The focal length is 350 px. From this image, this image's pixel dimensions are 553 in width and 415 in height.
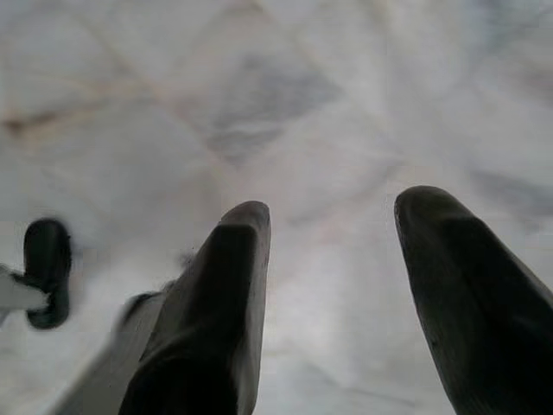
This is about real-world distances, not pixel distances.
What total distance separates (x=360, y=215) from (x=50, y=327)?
1.825 feet

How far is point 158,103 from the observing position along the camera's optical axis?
62.5 centimetres

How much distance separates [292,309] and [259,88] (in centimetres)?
40.6

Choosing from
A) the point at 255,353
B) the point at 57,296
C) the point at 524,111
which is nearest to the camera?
the point at 255,353

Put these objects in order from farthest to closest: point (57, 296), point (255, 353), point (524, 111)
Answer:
point (524, 111)
point (57, 296)
point (255, 353)

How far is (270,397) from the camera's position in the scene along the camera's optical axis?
64.5 centimetres

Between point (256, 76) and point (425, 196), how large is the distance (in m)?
0.585

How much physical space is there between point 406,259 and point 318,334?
59.6 cm

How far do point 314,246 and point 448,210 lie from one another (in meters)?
0.561

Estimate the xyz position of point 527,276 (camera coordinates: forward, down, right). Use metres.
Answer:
(0.062, 0.013, 0.044)

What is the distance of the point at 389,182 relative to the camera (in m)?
0.643

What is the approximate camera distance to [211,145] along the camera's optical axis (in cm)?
62.9

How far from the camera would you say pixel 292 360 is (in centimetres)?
64.2

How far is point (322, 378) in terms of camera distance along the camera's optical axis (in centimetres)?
64.6

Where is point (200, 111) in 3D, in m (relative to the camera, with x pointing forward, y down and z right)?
(0.626, -0.165, -0.139)

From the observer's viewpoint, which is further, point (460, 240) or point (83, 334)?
point (83, 334)

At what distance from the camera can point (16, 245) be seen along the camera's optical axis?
62.2 cm

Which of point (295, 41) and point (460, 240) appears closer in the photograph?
point (460, 240)

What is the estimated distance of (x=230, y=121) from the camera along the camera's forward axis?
2.062 feet

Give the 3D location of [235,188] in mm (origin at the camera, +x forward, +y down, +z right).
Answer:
(632, -26, -77)

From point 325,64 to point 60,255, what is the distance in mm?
555

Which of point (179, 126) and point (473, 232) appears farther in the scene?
point (179, 126)

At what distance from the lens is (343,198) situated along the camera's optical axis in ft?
2.085
